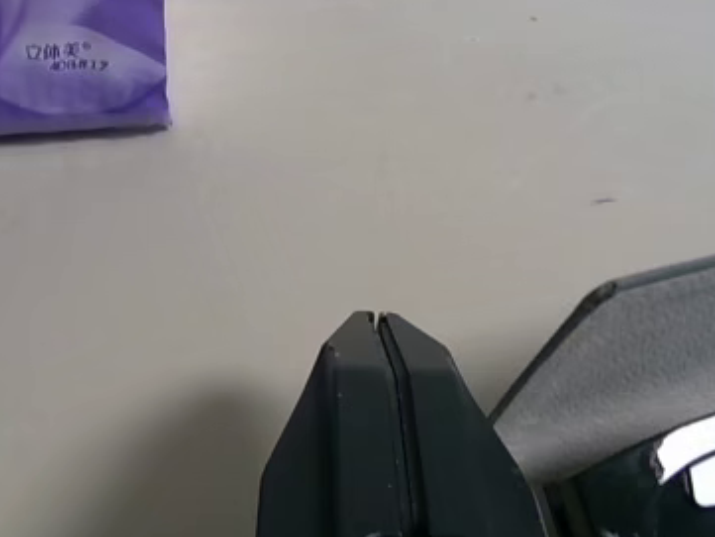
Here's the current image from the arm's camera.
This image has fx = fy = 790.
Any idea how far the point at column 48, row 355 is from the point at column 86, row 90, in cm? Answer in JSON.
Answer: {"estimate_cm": 6.7}
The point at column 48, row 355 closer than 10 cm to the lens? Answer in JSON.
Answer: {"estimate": false}
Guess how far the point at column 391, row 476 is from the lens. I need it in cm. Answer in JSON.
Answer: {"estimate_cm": 8.2}
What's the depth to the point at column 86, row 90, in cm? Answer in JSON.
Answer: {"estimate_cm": 17.9}
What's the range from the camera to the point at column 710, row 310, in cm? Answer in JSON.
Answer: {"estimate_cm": 11.2}
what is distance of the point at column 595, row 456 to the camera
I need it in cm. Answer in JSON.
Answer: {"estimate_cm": 13.4}
